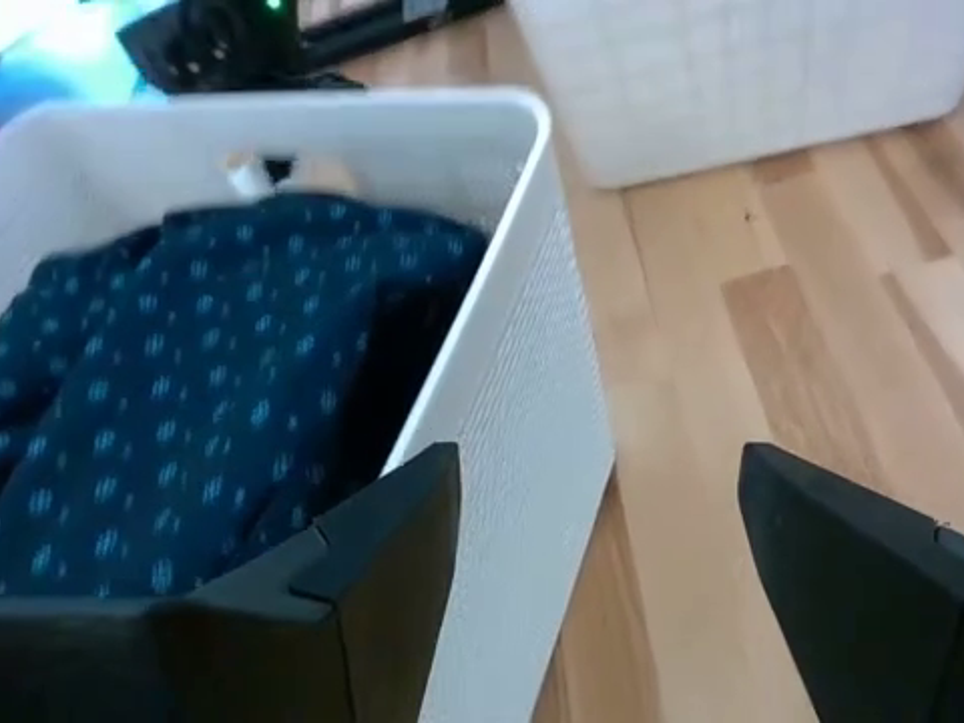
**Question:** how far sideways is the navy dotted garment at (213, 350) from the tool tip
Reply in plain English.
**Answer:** I'd say 9.3 centimetres to the left.

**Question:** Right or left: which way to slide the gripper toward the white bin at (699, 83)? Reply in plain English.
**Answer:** Right.

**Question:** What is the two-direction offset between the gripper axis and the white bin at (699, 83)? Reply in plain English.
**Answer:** The gripper should go 9.1 centimetres to the right and 8.5 centimetres up.

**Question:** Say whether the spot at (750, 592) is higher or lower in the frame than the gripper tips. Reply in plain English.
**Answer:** The spot at (750, 592) is lower in the frame.

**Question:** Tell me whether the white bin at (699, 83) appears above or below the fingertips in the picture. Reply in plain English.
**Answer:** The white bin at (699, 83) appears above the fingertips in the picture.

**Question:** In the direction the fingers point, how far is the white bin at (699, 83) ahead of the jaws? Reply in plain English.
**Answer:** Looks like 35.2 centimetres.

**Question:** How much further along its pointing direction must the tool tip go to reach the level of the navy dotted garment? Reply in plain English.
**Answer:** 6.0 centimetres more.

